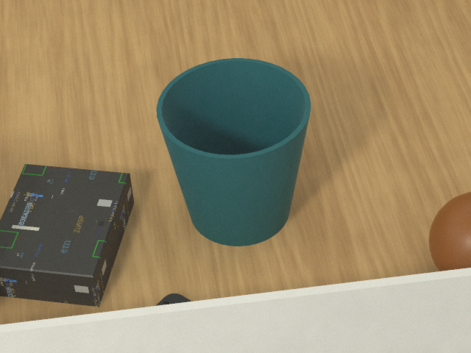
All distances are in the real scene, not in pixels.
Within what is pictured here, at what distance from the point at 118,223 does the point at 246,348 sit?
14.0 cm

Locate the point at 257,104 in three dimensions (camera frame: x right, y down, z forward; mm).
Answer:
(14, -44, 728)

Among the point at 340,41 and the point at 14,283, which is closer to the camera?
the point at 14,283

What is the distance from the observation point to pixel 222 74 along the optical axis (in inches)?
28.31

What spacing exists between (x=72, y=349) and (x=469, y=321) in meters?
0.204

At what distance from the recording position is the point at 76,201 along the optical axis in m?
0.716

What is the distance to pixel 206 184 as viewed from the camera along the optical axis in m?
0.678

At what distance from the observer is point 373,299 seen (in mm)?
601

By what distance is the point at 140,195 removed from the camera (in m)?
0.756

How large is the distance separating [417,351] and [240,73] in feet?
0.652

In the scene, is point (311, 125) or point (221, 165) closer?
point (221, 165)

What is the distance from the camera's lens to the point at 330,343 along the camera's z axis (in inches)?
24.45

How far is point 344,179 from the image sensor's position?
75.9cm

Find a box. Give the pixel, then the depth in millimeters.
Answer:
(62, 233), 698 millimeters

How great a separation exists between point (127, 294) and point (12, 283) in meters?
0.066

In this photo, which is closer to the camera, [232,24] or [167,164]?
[167,164]

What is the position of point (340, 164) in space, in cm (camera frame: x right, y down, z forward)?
(6.7, -0.8, 76.8)

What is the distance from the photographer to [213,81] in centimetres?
72.0
